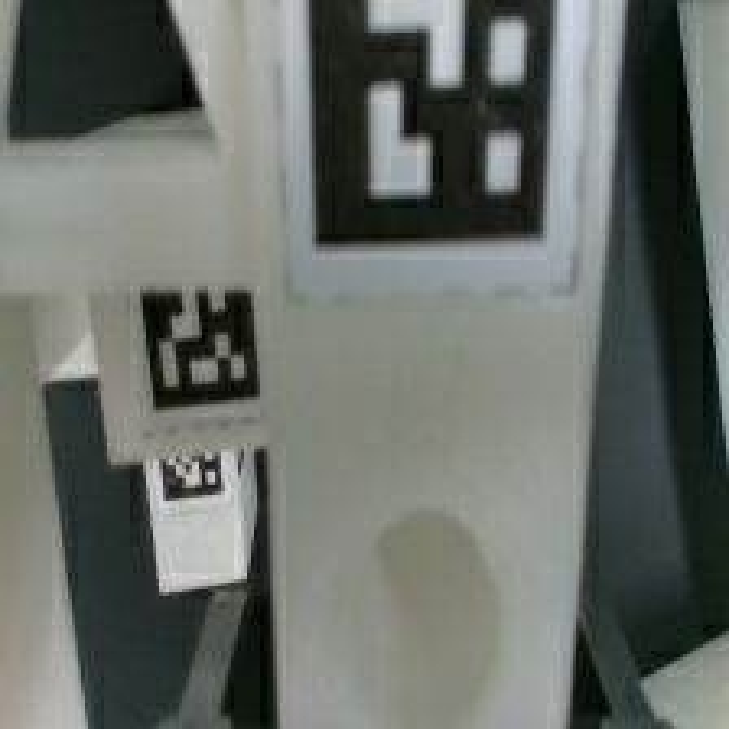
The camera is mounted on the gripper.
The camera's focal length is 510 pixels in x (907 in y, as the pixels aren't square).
What distance separates the surface at (678,63) from the camera?
(1) 185 mm
(2) 63 mm
(3) 90 mm
(4) 129 mm
Answer: 1
What's farther from the viewpoint: the surface at (642,122) or the surface at (79,548)?
(1) the surface at (79,548)
(2) the surface at (642,122)
Answer: 1
Give the depth of the surface at (82,535) relative to the camera.
(1) 217 mm
(2) 118 mm
Answer: 1
